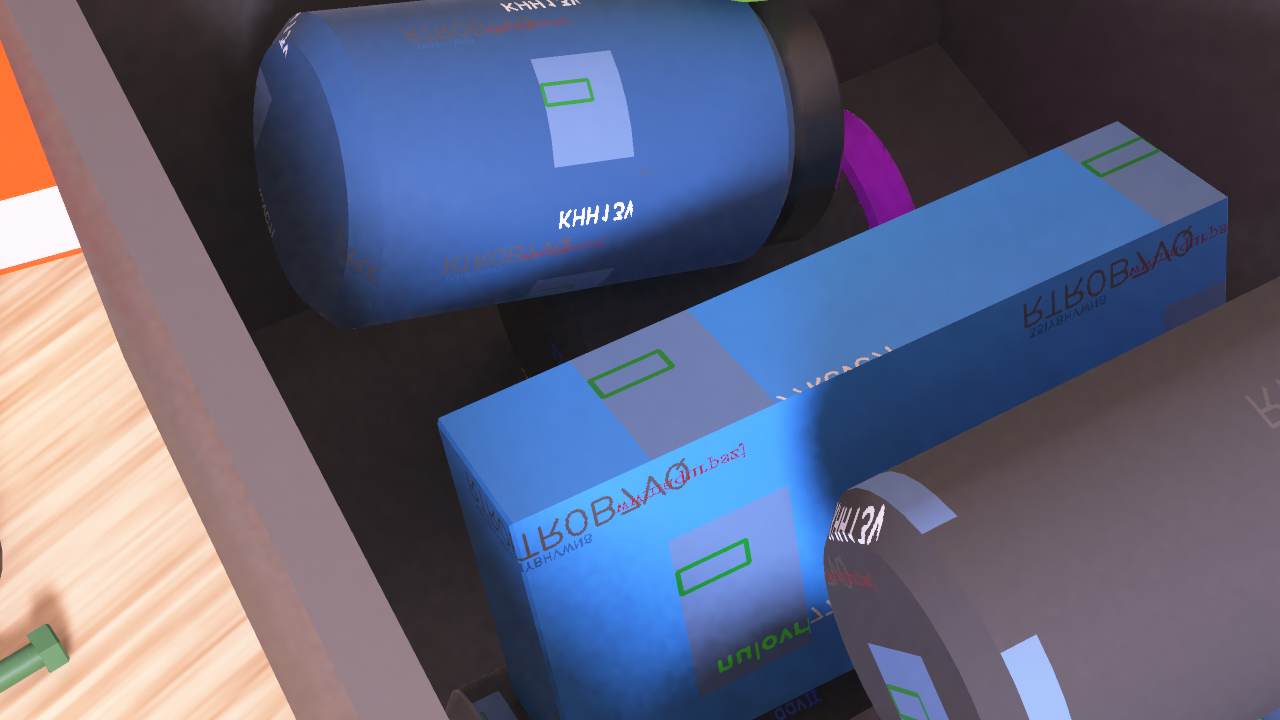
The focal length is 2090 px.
Prompt: Tell me how far into the scene the jar located at column 537, row 146 sits, measured from the camera. Answer in inches. Roughly is fine. Leave out the unit.
Response: 19

Prompt: Out of the point at column 1164, row 6 and the box located at column 787, row 402, which one is the farther away?
Response: point at column 1164, row 6

Prompt: So how far away from us is the point at column 441, row 554 in this picture? Answer in inches. Roughly is fine. Leave out the unit.
Response: 24

Prompt: Find the real distance, not the image one, between the box located at column 787, row 402 and the point at column 1213, row 52. Answer in inches. Roughly is fine. Leave out the unit.
Response: 8

Prompt: What's the camera's distance to the point at column 451, row 367? Answer in inches. Roughly is fine. Leave out the unit.
Response: 25

Prompt: Does the point at column 1257, row 498 lie beyond 8 inches of the camera? Reply YES or NO.
Response: YES

